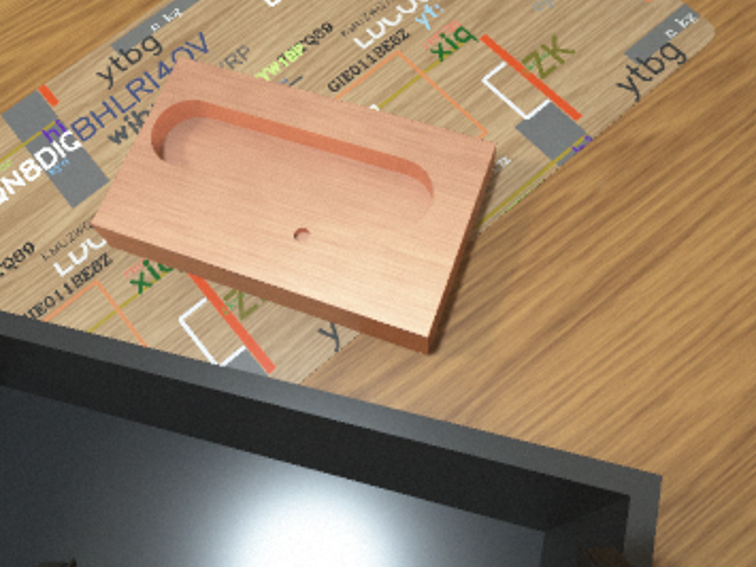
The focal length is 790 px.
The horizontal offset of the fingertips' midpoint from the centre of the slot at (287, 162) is 0.212 m.
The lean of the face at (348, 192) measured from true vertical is 90 deg.
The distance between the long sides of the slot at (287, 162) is 0.042 m.
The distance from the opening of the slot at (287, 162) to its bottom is 0.018 m.
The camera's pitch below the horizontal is 69 deg.
